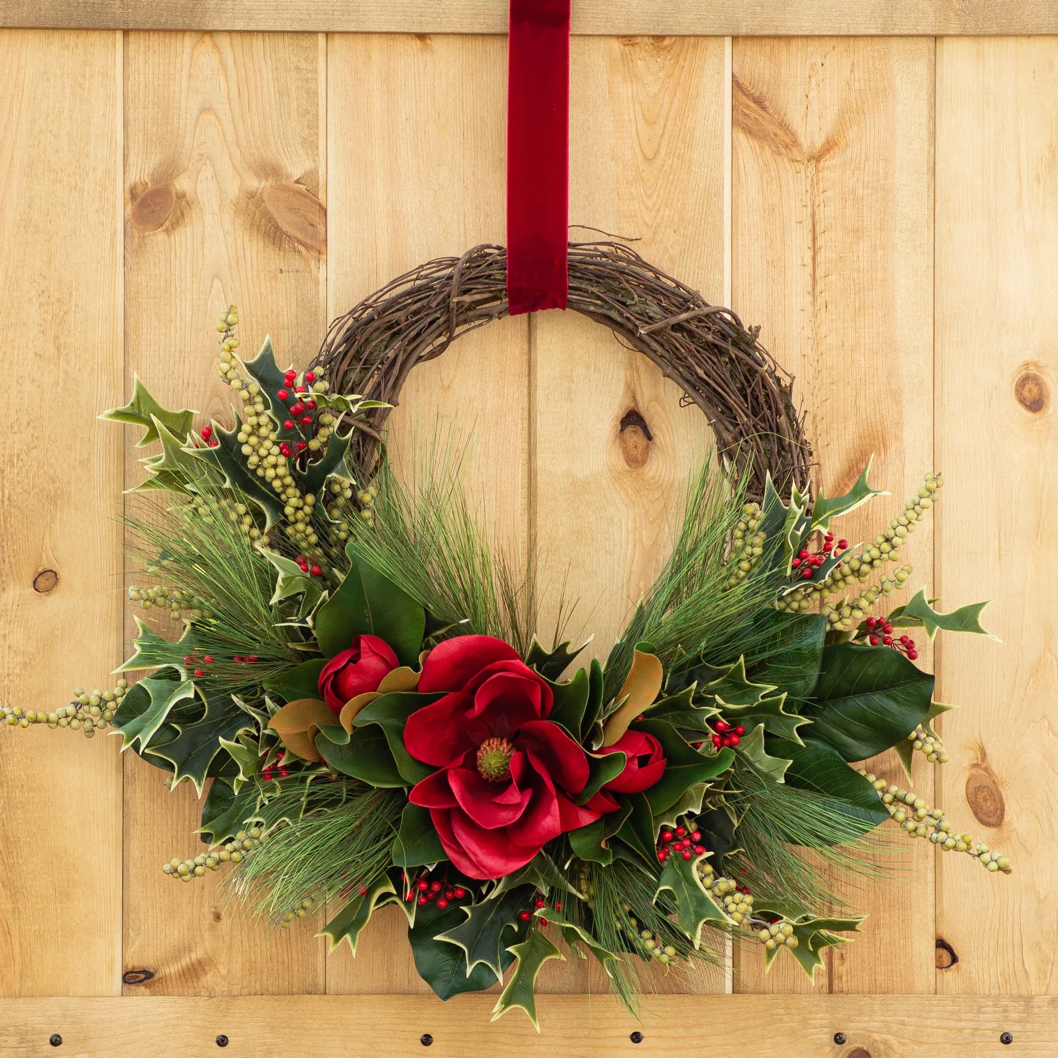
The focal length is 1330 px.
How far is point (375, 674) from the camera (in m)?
0.869
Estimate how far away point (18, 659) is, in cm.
99.9
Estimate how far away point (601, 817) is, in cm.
88.8
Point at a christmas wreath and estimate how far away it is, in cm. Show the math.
Pixel: (484, 717)
Opposite edges: (144, 569), (1003, 858)
Size in pixels = sqrt((1003 - 144)^2 + (858 - 569)^2) = 906 px
Actual size: about 62.2 cm
Distance from the camera = focal length * actual size / size in pixels = 1330 * 62.2 / 906 = 91.3 cm
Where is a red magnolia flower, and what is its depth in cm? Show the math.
Pixel: (493, 758)
Opposite edges: (463, 636), (518, 866)
Size in pixels = sqrt((518 - 463)^2 + (866 - 636)^2) = 236 px
Actual size: about 15.5 cm
Distance from the camera = focal length * actual size / size in pixels = 1330 * 15.5 / 236 = 87.4 cm
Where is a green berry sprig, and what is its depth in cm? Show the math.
Pixel: (932, 824)
Opposite edges: (856, 769), (1008, 873)
Size in pixels = sqrt((1008 - 856)^2 + (873 - 769)^2) = 184 px
Actual size: about 12.9 cm
Distance from the camera = focal length * actual size / size in pixels = 1330 * 12.9 / 184 = 93.2 cm
